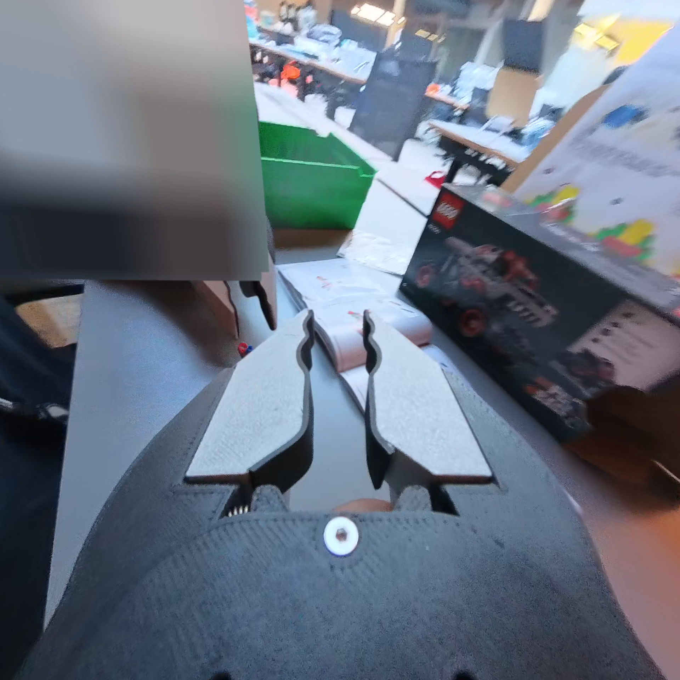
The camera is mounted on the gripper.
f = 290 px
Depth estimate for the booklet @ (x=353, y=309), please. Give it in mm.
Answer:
approximately 331 mm
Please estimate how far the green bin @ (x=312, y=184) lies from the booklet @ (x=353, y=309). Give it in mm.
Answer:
approximately 220 mm
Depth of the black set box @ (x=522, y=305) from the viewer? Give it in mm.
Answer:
approximately 273 mm
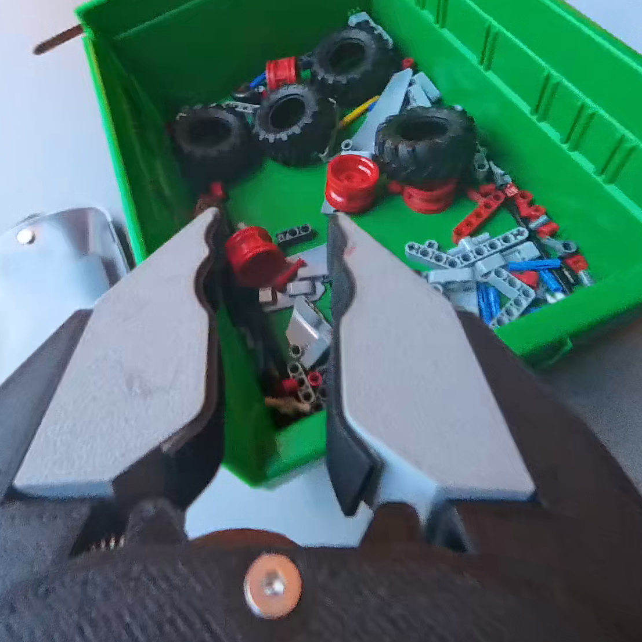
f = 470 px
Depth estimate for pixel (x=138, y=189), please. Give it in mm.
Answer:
approximately 208 mm
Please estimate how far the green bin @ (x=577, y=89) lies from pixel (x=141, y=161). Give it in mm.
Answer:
approximately 213 mm
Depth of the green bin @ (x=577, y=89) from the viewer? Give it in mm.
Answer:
approximately 210 mm
